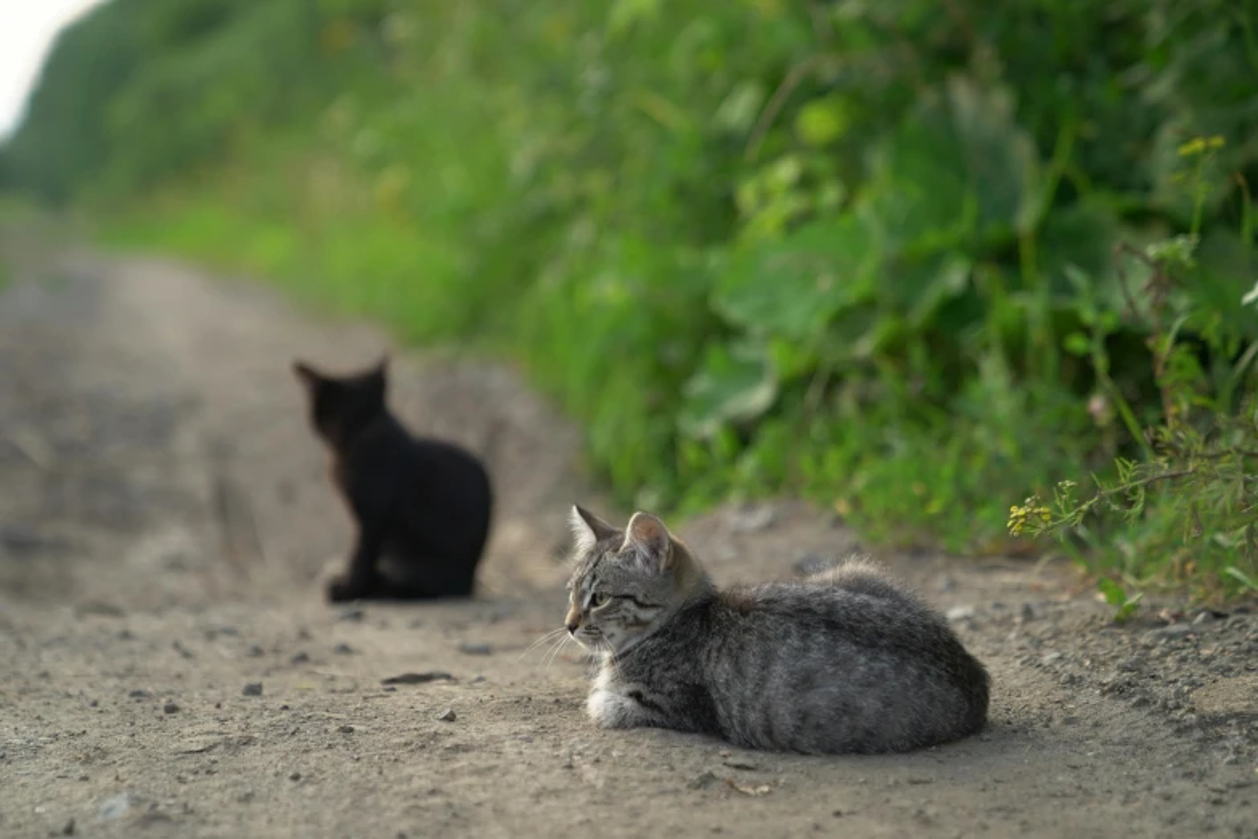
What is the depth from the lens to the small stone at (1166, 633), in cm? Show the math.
Opposite edges: (1145, 638), (1193, 628)
Actual size across the line of sight ≈ 15.5 cm
Size in the image = √((1193 − 1145)² + (638 − 628)²) = 49 px
Focal length ≈ 1280 px
Distance = focal length × actual size ÷ size in the image = 1280 × 15.5 ÷ 49 = 404.9 cm
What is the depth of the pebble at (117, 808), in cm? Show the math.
Opposite edges: (99, 815), (132, 799)
Actual size across the line of sight ≈ 8.4 cm
Size in the image = √((132 − 99)² + (815 − 799)²) = 37 px
Distance = focal length × actual size ÷ size in the image = 1280 × 8.4 ÷ 37 = 290.6 cm
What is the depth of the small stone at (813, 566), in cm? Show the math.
Opposite edges: (792, 573), (833, 559)
Actual size across the line of sight ≈ 17.5 cm
Size in the image = √((833 − 792)² + (573 − 559)²) = 43 px
Distance = focal length × actual size ÷ size in the image = 1280 × 17.5 ÷ 43 = 520.9 cm
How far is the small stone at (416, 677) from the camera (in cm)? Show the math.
Opposite edges: (381, 680), (453, 676)
Actual size across the line of sight ≈ 23.9 cm
Size in the image = √((453 − 381)² + (680 − 676)²) = 72 px
Distance = focal length × actual size ÷ size in the image = 1280 × 23.9 ÷ 72 = 424.9 cm
